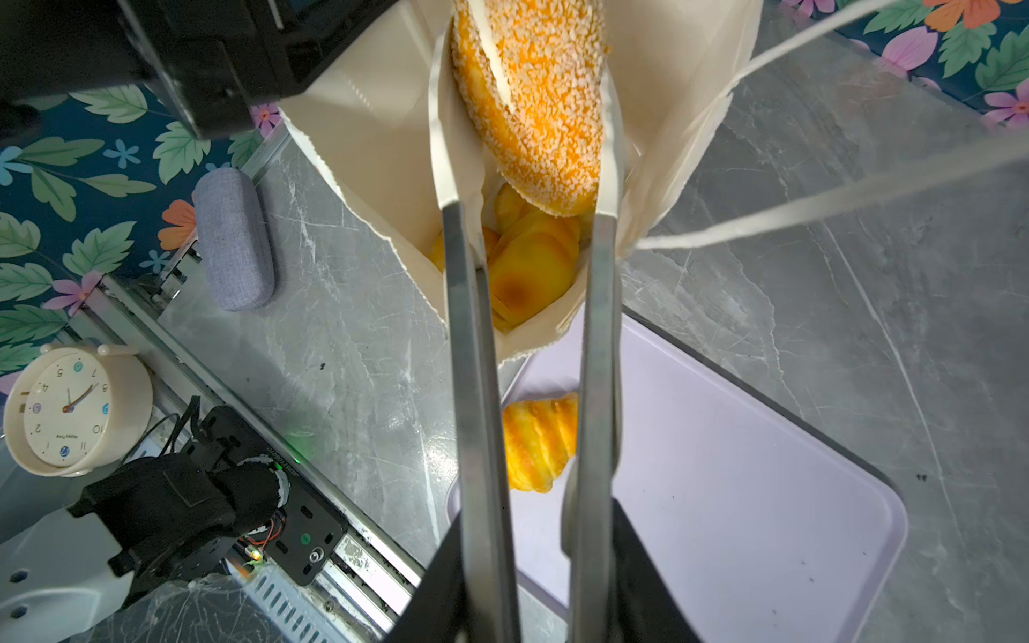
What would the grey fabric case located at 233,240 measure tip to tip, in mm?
Approximately 160 millimetres.

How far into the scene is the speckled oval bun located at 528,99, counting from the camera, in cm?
Approximately 11.7 centimetres.

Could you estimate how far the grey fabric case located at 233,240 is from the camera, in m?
Approximately 0.393 metres.

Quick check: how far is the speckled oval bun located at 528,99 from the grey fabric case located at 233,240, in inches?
Approximately 17.0 inches.

